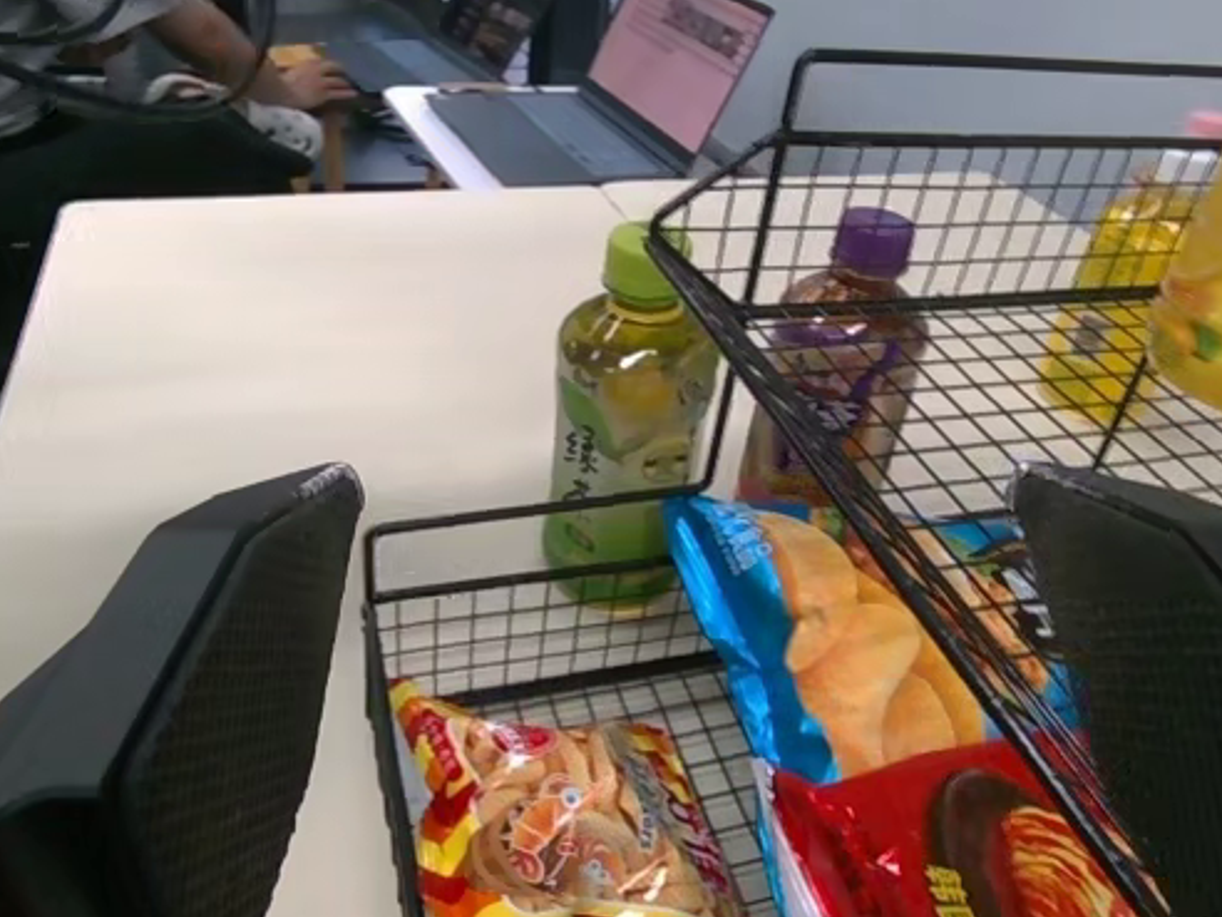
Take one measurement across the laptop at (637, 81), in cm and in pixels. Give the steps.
Actual size ≈ 37.3 cm
Endpoints: (497, 178), (753, 3)
Size in pixels = √((753 − 497)² + (178 − 3)²) = 310 px
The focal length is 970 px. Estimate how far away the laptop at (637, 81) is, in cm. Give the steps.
Depth = focal length × actual size ÷ size in pixels = 970 × 37.3 ÷ 310 = 116.7 cm
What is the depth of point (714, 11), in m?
1.186
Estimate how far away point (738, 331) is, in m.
0.236
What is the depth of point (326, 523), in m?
0.090
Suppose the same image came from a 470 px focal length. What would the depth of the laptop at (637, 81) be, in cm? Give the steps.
Depth = focal length × actual size ÷ size in pixels = 470 × 37.3 ÷ 310 = 56.6 cm
